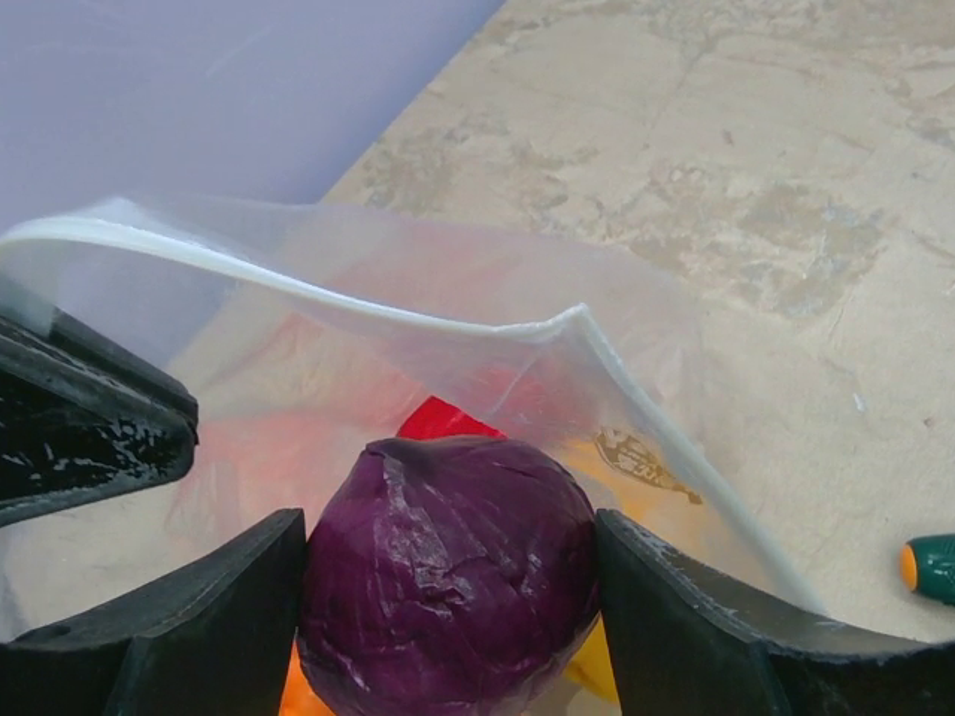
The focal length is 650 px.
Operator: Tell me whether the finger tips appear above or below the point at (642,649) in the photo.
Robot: above
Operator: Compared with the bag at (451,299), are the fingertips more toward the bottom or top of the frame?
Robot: bottom
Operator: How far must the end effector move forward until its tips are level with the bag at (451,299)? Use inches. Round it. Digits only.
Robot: 10
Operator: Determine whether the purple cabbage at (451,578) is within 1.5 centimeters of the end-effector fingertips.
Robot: no
